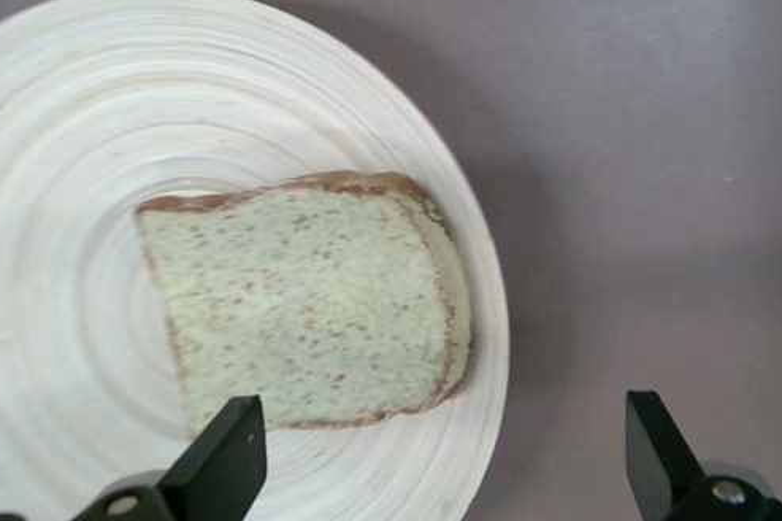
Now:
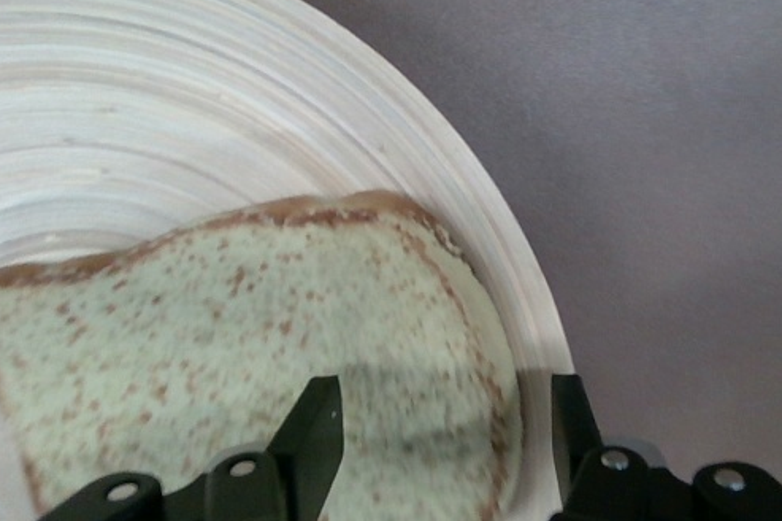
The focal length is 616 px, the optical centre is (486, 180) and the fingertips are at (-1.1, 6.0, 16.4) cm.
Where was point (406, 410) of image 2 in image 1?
[395, 315]
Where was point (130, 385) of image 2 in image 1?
[231, 280]
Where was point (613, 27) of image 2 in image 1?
[576, 65]
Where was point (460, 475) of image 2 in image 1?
[425, 359]
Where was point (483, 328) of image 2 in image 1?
[446, 268]
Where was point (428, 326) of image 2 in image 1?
[412, 264]
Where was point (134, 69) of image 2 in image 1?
[245, 80]
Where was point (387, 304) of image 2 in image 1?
[388, 247]
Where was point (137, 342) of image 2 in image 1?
[236, 253]
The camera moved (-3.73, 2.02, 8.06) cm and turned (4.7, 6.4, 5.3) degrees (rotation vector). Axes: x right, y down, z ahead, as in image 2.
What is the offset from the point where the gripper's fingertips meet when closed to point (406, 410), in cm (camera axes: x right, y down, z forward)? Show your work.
Match in image 1: (395, 315)
Lens distortion: small
Corrected for the turn = (395, 315) rotated by (-4.7, -6.4, -5.3) degrees = (336, 384)
Shift in x = 336 − 406 = -70 px
Pixels from centre = 336 − 486 = -150 px
Depth = (focal length × move right − pixels from centre × move ahead) ÷ shift = (616 × (-3.73) − (-150) × 8.06) ÷ (-70) = (-2297.68 − (-1209)) ÷ (-70) = -1088.68 ÷ (-70) = 15.6 cm
Right of the camera = (x − centre x) × depth ÷ focal length = (406 − 486) × 15.6 ÷ 616 = -2.0 cm
Down from the camera = (y − centre y) × depth ÷ focal length = (410 − 180) × 15.6 ÷ 616 = 5.8 cm
Offset = (right, down, depth) − fingertips = (-2.0, 5.8, 15.6) − (-1.1, 6.0, 16.4) = (-0.9, -0.2, -0.8) cm
If I closed now, would that point be between the fingertips? yes
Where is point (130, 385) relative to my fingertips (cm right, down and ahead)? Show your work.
Match in image 1: (231, 280)
Lens distortion: small
Corrected for the turn = (231, 280) rotated by (-4.7, -6.4, -5.3) degrees = (154, 368)
Shift in x = 154 − 130 = 24 px
Pixels from centre = 154 − 486 = -332 px
Depth = (focal length × move right − pixels from centre × move ahead) ÷ shift = (616 × (-3.73) − (-332) × 8.06) ÷ 24 = (-2297.68 − (-2675.92)) ÷ 24 = 378.24 ÷ 24 = 15.8 cm
Right of the camera = (x − centre x) × depth ÷ focal length = (130 − 486) × 15.8 ÷ 616 = -9.1 cm
Down from the camera = (y − centre y) × depth ÷ focal length = (385 − 180) × 15.8 ÷ 616 = 5.3 cm
Offset = (right, down, depth) − fingertips = (-9.1, 5.3, 15.8) − (-1.1, 6.0, 16.4) = (-8.0, -0.7, -0.6) cm
If I closed now, would that point be between the fingertips? no
